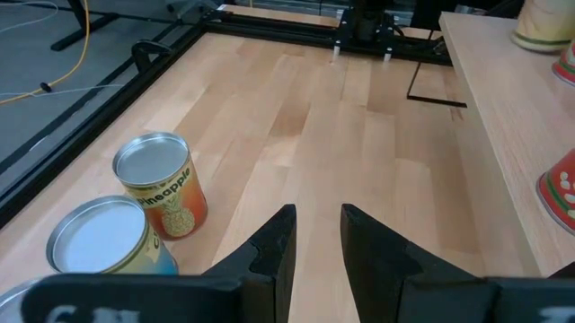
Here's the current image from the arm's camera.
The surface at x=59, y=105 sits 1821 millimetres from the camera.
distance from the surface at x=59, y=105 to the surface at x=58, y=96 is roughly 102 millimetres
The z-distance from the camera to the surface at x=18, y=76 is 2000 millimetres.
Seen from the camera, the surface at x=180, y=38 lies at a depth of 608 millimetres.
Depth-wise, of the surface at x=58, y=96 and the surface at x=227, y=110, the nearer is the surface at x=227, y=110.
In this photo, of the surface at x=74, y=269 and the surface at x=334, y=307, the more distant one is the surface at x=334, y=307.
Taking depth into account, the surface at x=227, y=110 and the surface at x=18, y=76 are 2406 millimetres apart.
